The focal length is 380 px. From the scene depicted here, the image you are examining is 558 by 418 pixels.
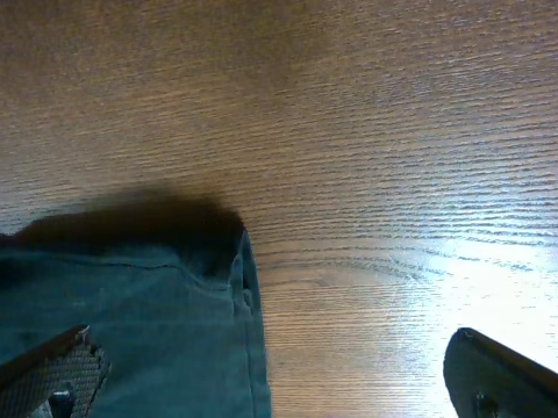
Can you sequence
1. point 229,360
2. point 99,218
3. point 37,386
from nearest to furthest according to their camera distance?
point 37,386, point 99,218, point 229,360

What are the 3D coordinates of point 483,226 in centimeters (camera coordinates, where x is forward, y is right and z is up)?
(17.1, 9.2, -0.8)

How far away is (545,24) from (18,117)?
225 mm

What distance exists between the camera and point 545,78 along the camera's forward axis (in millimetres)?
143

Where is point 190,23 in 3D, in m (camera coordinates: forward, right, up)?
(0.149, -0.036, 0.074)

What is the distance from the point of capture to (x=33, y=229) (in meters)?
0.203

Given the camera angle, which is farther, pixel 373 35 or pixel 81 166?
pixel 81 166

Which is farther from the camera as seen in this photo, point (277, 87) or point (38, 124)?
point (38, 124)

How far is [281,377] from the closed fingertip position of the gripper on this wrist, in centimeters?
14.8

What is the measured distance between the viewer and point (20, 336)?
23.8 centimetres

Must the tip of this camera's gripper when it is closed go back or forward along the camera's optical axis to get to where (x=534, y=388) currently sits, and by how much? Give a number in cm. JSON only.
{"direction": "back", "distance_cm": 2.9}

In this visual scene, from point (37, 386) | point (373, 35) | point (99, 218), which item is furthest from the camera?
point (99, 218)

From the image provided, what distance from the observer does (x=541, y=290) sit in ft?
0.594

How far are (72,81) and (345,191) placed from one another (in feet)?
0.432

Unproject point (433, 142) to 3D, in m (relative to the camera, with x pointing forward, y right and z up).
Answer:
(0.158, 0.064, 0.028)

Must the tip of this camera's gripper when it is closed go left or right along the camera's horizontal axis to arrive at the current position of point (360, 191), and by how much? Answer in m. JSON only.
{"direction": "right", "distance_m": 0.039}

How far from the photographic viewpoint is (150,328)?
0.714ft

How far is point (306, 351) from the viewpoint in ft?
0.707

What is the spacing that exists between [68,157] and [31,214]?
4.4cm

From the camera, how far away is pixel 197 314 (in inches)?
8.19

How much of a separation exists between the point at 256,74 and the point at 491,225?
0.123 m

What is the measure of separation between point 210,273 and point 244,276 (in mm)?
18

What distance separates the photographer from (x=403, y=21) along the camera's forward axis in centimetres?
14.0

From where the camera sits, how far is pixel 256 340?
0.213m

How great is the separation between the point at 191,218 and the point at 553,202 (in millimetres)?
164

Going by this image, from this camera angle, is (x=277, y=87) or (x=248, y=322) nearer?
(x=277, y=87)

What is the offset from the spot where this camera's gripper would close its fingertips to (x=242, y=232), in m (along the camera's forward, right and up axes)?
(0.092, -0.016, 0.023)
